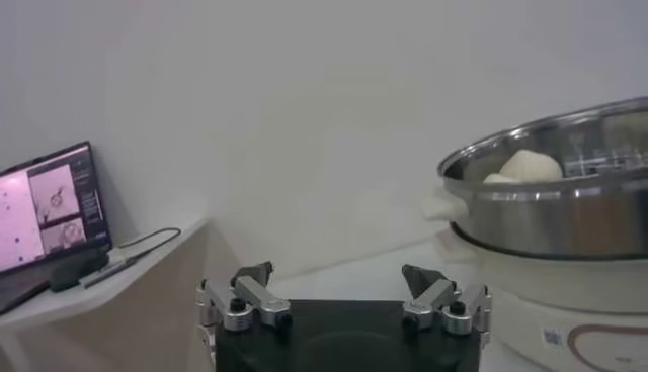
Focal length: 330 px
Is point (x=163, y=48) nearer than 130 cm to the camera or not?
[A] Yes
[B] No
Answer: A
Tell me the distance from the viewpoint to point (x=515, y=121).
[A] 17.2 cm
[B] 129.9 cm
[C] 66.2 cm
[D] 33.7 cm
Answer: C
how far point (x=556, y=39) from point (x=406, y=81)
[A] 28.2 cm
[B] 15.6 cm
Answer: A
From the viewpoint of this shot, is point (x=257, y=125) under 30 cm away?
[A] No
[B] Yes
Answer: A
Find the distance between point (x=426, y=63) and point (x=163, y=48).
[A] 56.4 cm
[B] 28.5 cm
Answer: A
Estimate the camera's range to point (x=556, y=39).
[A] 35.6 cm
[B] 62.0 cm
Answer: B
